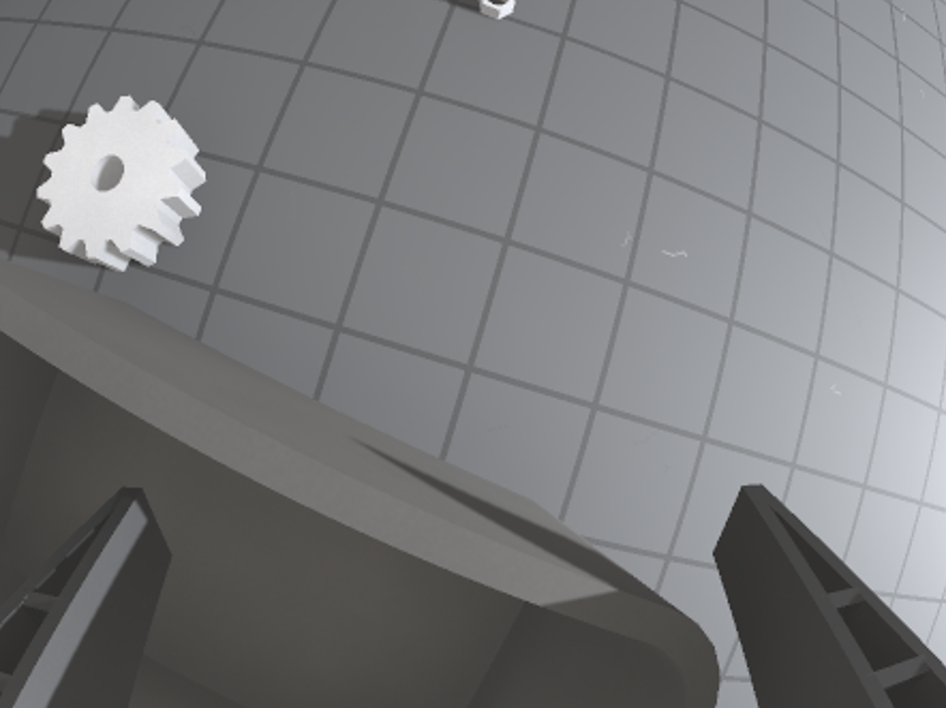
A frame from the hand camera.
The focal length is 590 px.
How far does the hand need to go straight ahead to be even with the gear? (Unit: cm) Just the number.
7.3
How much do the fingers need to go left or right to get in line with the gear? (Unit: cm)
7.5 to the left
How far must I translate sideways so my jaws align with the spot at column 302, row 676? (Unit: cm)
3.7 to the left
